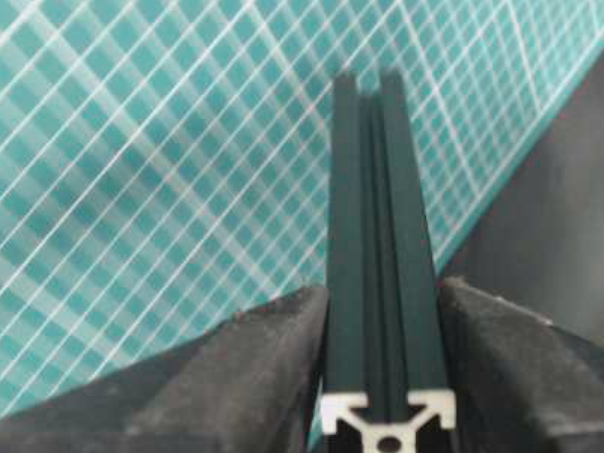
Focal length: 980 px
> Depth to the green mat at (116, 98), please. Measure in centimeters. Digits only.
25.5
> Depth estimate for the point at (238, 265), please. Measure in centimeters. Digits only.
32.0
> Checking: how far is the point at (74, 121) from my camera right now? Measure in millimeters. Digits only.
248
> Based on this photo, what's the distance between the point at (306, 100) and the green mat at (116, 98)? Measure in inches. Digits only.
2.9
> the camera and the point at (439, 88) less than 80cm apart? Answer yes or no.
Yes.
